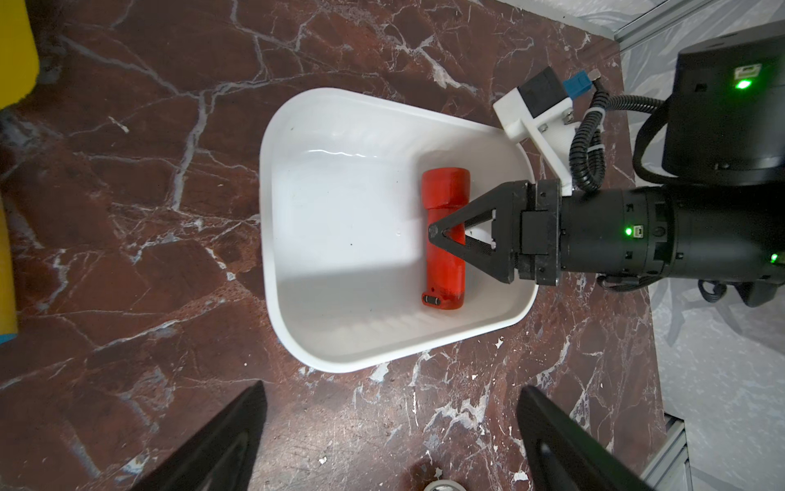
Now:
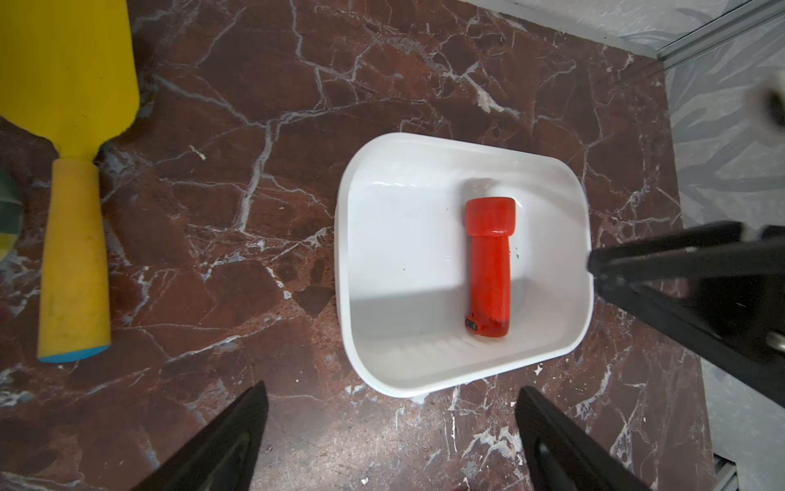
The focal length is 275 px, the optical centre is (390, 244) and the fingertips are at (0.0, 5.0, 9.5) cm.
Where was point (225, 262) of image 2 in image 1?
[157, 243]
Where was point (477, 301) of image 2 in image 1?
[433, 275]
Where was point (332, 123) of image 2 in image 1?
[274, 95]
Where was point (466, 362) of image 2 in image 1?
[416, 335]
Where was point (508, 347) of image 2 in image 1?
[459, 320]
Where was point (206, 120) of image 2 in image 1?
[127, 88]
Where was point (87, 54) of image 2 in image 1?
out of view
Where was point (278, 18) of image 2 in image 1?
out of view
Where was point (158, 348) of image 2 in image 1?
[82, 337]
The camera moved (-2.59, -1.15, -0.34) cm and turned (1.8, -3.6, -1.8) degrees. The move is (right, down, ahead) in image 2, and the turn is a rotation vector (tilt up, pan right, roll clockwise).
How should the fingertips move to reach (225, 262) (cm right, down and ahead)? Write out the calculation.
Same point in image 1: (157, 243)
Lens distortion: small
Corrected for the turn = (157, 243) rotated by (-1.8, 3.6, 1.8) degrees = (185, 245)
Parallax in x = 185 - 225 = -40 px
Pixels from centre = 185 - 390 = -205 px
Depth = (focal length * move right - pixels from centre * move ahead) / parallax = (275 * (-2.59) - (-205) * (-0.34)) / (-40) = (-712.25 - 69.7) / (-40) = -781.95 / (-40) = 19.5 cm
Right of the camera = (x - centre x) * depth / focal length = (225 - 390) * 19.5 / 275 = -11.7 cm
Down from the camera = (y - centre y) * depth / focal length = (262 - 244) * 19.5 / 275 = 1.3 cm
Offset = (right, down, depth) - fingertips = (-11.7, 1.3, 19.5) - (0.0, 5.0, 9.5) = (-11.7, -3.7, 10.0) cm
Would the fingertips close on that exact spot? no
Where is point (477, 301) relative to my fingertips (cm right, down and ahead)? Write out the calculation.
Same point in image 1: (433, 275)
Lens distortion: small
Corrected for the turn = (433, 275) rotated by (-1.8, 3.6, 1.8) degrees = (450, 286)
Parallax in x = 450 - 477 = -27 px
Pixels from centre = 450 - 390 = 60 px
Depth = (focal length * move right - pixels from centre * move ahead) / parallax = (275 * (-2.59) - 60 * (-0.34)) / (-27) = (-712.25 - (-20.4)) / (-27) = -691.85 / (-27) = 25.6 cm
Right of the camera: about 8.1 cm
Down from the camera: about 5.0 cm
Offset = (right, down, depth) - fingertips = (8.1, 5.0, 25.6) - (0.0, 5.0, 9.5) = (8.1, 0.0, 16.1) cm
Would the fingertips close on that exact spot? no
